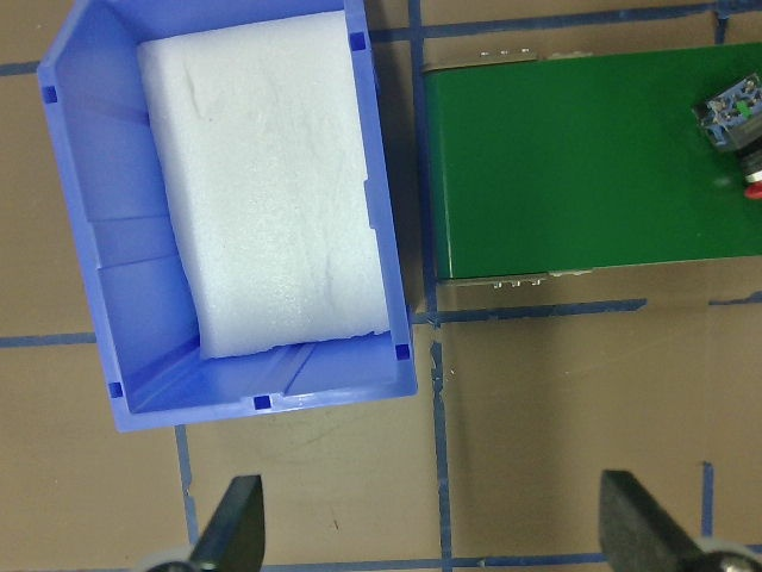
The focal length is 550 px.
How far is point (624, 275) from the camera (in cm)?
47.6
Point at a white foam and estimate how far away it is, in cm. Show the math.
Position in the image: (253, 104)
Edge pixels: (240, 27), (290, 343)
Size in the image = sqrt((290 - 240)^2 + (343 - 27)^2) = 320 px
Physical size: about 25.3 cm
Depth = focal length * physical size / size in the image = 550 * 25.3 / 320 = 43.5 cm
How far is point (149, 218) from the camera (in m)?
0.422
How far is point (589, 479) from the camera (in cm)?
50.4
